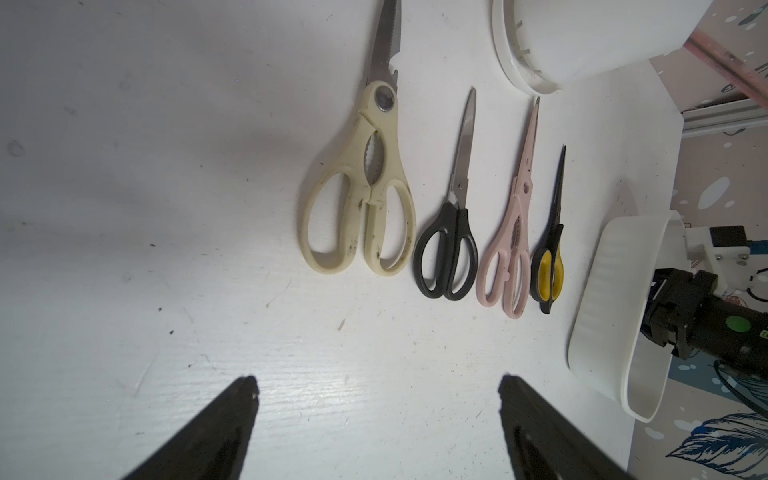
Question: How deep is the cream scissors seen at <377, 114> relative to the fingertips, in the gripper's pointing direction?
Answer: approximately 127 mm

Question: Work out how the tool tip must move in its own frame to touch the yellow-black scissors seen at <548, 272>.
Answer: right: 187 mm, then down: 81 mm, then forward: 186 mm

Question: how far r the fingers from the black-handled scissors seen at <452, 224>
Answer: approximately 150 mm

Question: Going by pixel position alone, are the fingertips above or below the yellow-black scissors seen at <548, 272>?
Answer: below

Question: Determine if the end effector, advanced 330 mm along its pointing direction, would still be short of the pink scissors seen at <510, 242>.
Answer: no

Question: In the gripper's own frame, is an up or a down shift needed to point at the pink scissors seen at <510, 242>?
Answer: down

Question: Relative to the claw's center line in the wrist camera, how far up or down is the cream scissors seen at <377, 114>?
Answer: up: 75 mm

